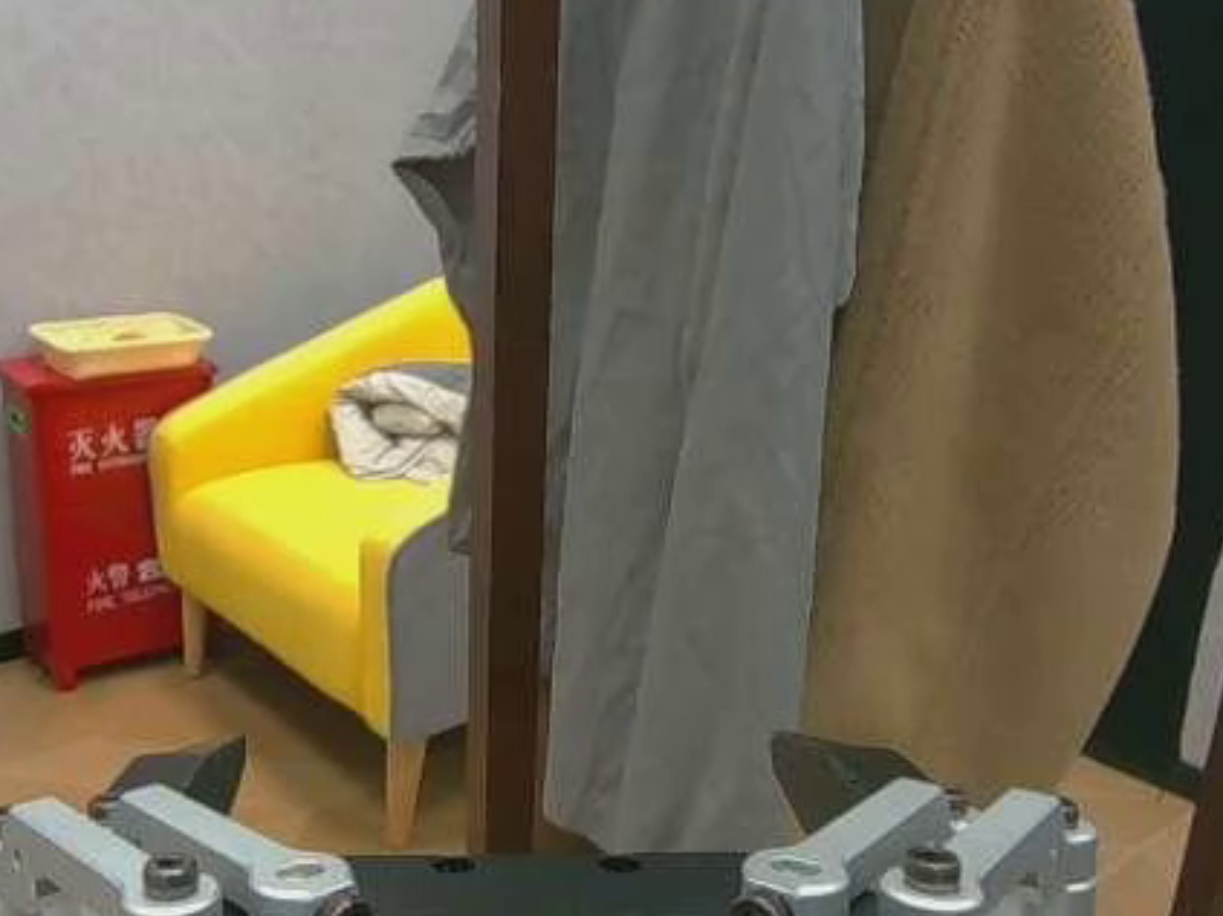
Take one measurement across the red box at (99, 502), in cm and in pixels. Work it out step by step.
Physical span ≈ 52.8 cm
Edges: (94, 667), (103, 381)
Apparent span = √((103 - 94)² + (667 - 381)²) = 286 px
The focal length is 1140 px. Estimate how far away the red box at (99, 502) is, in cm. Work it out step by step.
Distance = focal length · physical span / apparent span = 1140 · 52.8 / 286 = 210.5 cm
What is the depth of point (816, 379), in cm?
44.6
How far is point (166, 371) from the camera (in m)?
2.007
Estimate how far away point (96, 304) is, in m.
2.151
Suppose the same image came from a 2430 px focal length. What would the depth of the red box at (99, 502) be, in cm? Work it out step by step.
Distance = focal length · physical span / apparent span = 2430 · 52.8 / 286 = 448.6 cm
